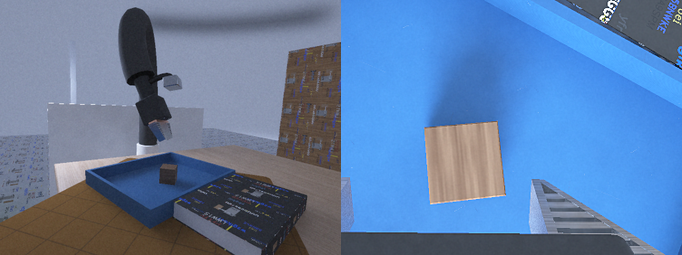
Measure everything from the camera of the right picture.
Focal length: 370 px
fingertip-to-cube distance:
6.4 cm
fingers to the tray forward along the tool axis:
12.5 cm
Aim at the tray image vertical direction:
up
